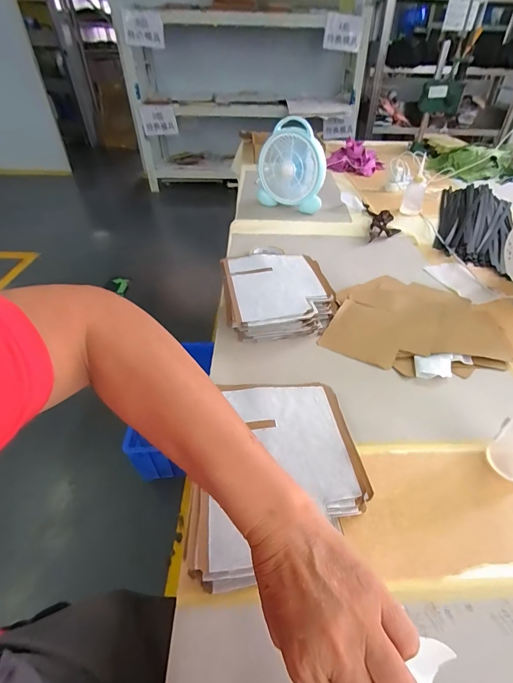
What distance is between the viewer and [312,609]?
0.667 feet

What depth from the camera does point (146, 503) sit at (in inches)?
47.72

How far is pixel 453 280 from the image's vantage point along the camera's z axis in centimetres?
81.7

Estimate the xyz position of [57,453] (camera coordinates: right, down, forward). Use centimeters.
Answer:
(-62.7, 35.9, 115.5)

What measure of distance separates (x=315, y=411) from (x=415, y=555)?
20.9 centimetres

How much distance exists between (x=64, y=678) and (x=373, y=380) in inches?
20.90

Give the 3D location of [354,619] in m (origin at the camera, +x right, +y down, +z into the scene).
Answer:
(0.058, 0.163, 0.197)

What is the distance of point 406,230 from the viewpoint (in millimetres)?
1001

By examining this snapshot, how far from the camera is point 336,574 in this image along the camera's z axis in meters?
0.217

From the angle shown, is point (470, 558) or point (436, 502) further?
point (436, 502)

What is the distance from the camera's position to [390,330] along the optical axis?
65.6 cm

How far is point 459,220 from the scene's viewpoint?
3.307ft

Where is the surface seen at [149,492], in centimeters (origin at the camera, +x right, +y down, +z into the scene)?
(-36.3, 52.3, 122.9)

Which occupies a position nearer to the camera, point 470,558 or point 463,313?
point 470,558

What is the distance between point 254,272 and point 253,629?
590 mm

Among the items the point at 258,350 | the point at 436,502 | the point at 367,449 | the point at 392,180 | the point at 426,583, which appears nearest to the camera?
the point at 426,583

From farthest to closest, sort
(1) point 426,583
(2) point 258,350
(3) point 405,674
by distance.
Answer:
(2) point 258,350 → (1) point 426,583 → (3) point 405,674

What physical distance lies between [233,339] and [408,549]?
419 mm

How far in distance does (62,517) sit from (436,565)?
113.3 cm

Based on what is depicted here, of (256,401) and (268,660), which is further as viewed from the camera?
(256,401)

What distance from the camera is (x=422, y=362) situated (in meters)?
0.590

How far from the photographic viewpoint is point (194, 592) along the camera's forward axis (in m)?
0.354

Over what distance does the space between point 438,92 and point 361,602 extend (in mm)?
1893
